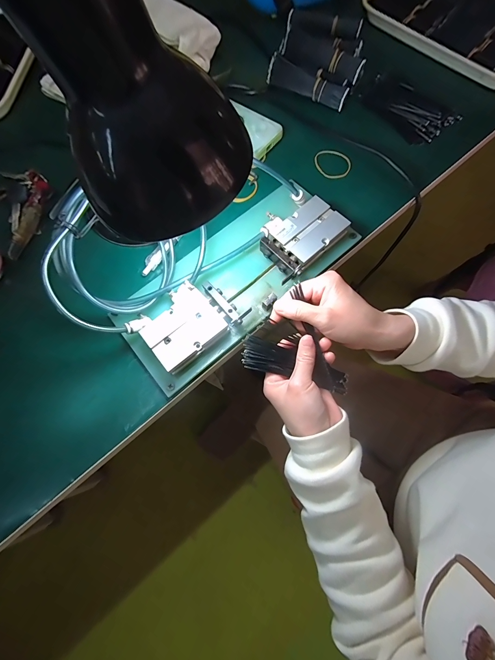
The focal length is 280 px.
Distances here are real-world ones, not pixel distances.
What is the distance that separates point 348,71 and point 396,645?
63.9cm

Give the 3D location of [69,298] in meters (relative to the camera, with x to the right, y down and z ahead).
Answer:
(-0.180, -0.031, 0.285)

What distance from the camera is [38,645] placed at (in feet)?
2.894

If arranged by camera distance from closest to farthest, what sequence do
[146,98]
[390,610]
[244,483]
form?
[146,98] < [390,610] < [244,483]

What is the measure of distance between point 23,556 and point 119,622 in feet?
1.424

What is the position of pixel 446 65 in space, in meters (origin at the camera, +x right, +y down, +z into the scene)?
(0.296, -0.394, 0.419)

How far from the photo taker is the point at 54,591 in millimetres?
1017

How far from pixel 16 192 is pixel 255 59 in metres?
0.418

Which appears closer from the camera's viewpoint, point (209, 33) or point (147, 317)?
point (147, 317)

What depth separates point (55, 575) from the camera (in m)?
1.055

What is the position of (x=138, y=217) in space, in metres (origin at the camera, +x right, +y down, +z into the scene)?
(-0.065, -0.068, 0.169)

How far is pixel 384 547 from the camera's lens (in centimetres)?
26.2

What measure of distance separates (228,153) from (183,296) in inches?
6.02

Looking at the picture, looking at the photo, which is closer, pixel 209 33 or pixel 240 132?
pixel 240 132

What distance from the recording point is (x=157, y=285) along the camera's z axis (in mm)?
305

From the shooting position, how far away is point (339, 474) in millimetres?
256

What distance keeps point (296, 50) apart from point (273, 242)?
1.054ft

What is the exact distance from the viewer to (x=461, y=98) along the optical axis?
0.446 meters

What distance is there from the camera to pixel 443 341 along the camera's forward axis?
28.2 cm

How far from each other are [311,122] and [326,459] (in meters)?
0.443

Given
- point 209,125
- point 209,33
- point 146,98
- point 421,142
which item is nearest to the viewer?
point 146,98

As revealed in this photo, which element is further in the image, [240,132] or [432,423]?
[432,423]

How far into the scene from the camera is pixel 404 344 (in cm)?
27.8
